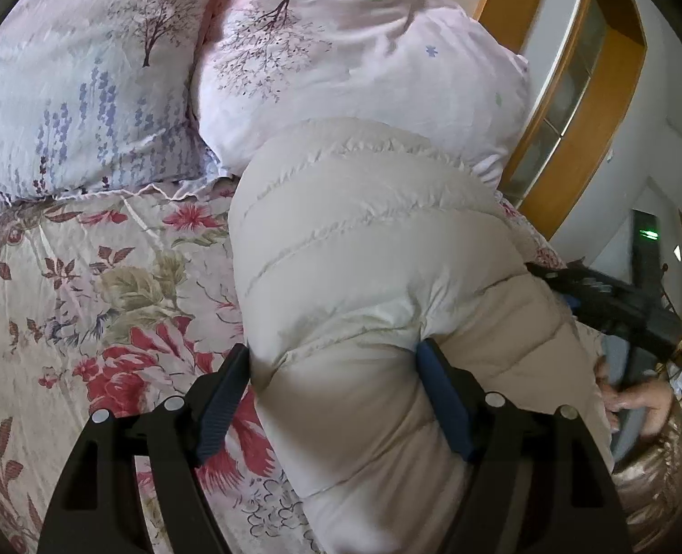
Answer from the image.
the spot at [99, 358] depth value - 121 millimeters.
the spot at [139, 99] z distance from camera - 168 millimeters.
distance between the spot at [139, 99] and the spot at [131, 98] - 8 millimeters.
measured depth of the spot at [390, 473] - 71 millimeters.
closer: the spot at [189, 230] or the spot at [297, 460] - The spot at [297, 460].
